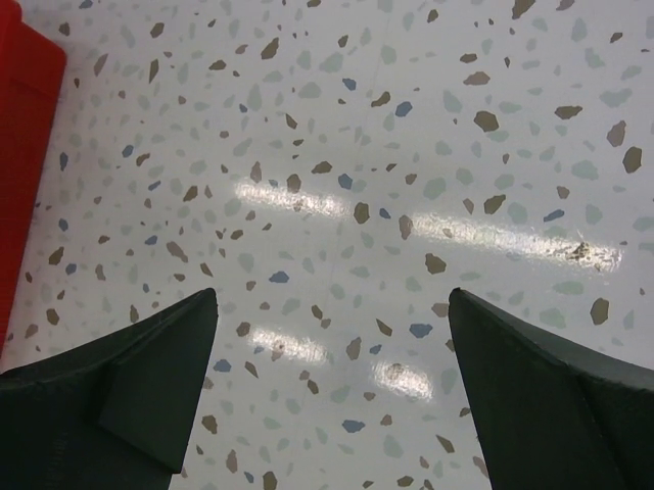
> Pixel (498, 460) or pixel (636, 27): which one is nearer the camera?
pixel (498, 460)
> Pixel (293, 372) or pixel (133, 449): which one is nearer the camera?
pixel (133, 449)
> Pixel (541, 408) or pixel (15, 310): which one is nearer the camera?
pixel (541, 408)
> Depth of pixel (554, 399) from the viewer? (Unit: millimeters) Roughly is fine. Leave out the unit.
78
> Could you tell me how far apart pixel (541, 408) and pixel (498, 460) really are? (Unit: millimeters) Roughly is fine. Leave out the unit.
32
